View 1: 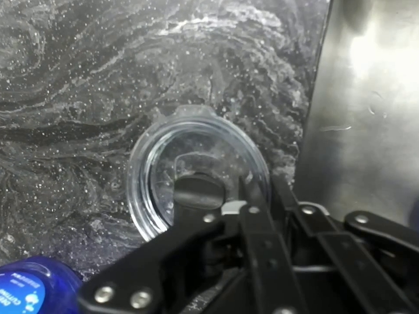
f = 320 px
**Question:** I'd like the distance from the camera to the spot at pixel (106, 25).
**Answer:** 8.4 inches

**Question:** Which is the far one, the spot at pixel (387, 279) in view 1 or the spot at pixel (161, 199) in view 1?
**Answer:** The spot at pixel (161, 199) in view 1

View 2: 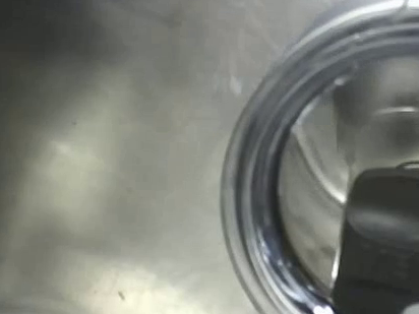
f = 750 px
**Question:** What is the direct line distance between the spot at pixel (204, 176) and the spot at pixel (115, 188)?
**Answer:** 1.4 inches

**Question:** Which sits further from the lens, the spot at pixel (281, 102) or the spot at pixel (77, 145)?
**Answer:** The spot at pixel (77, 145)

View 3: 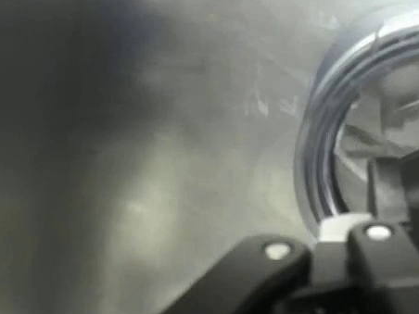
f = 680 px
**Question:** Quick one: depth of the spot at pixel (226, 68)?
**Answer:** 12.0 inches

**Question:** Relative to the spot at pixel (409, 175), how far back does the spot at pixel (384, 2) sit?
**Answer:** 3.0 inches

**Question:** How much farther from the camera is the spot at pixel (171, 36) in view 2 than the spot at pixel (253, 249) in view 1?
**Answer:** 7.3 inches

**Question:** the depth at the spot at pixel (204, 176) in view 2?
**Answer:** 11.5 inches

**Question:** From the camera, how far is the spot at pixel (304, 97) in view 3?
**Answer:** 11.8 inches

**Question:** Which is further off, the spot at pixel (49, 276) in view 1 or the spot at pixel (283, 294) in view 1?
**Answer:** The spot at pixel (49, 276) in view 1

